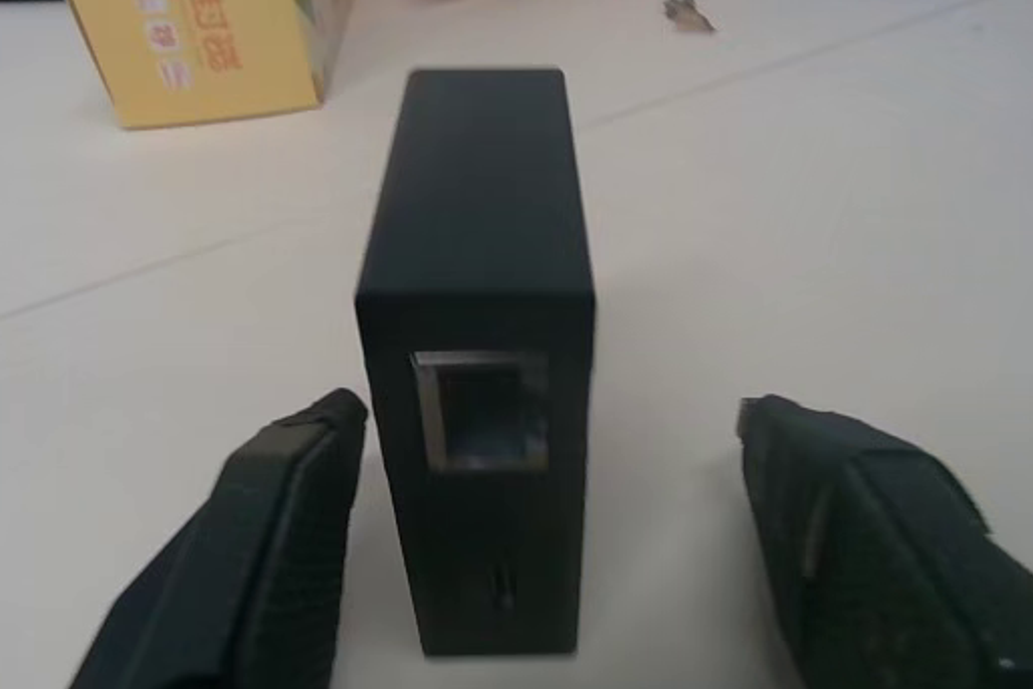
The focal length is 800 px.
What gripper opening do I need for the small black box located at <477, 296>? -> 0.7 inches
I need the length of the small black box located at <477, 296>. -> 2.8 inches
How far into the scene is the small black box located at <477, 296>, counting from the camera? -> 2.5 inches
